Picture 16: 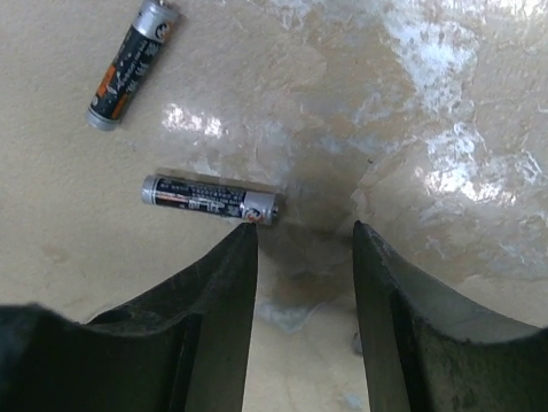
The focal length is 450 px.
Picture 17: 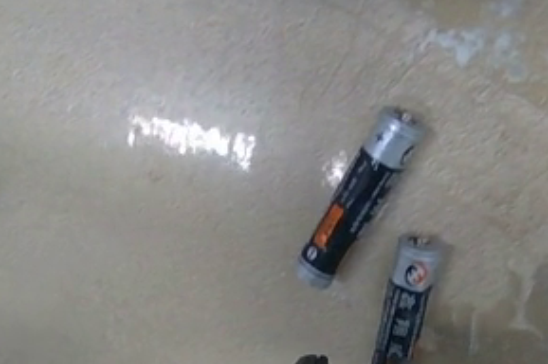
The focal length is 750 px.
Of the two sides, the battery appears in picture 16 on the left.
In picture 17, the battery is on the right.
